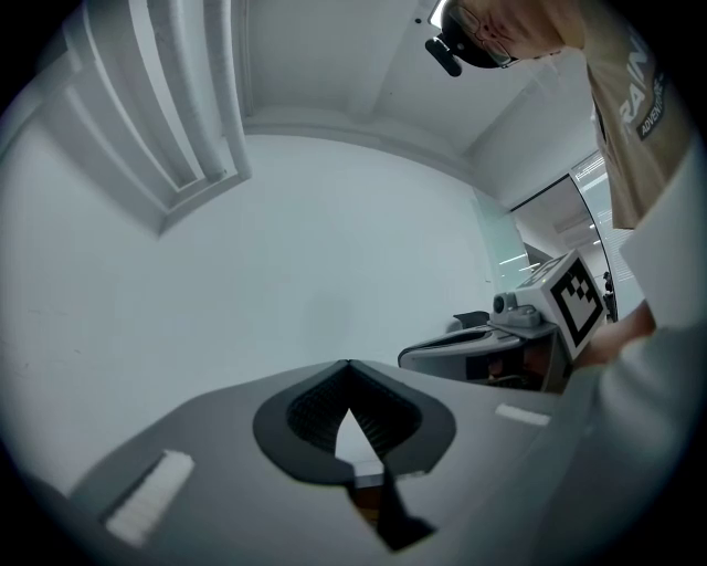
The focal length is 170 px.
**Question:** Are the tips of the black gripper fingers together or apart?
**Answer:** Together

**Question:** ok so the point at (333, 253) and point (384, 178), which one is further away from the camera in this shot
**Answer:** point (384, 178)

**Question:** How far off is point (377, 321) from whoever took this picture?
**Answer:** 85.3 cm

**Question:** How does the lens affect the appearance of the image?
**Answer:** The wide-angle fisheye lens bends straight lines and leaves the corners dark.

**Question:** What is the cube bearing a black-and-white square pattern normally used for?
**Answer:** Visual tracking by a camera

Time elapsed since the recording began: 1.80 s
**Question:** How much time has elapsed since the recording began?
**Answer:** 1.80 s

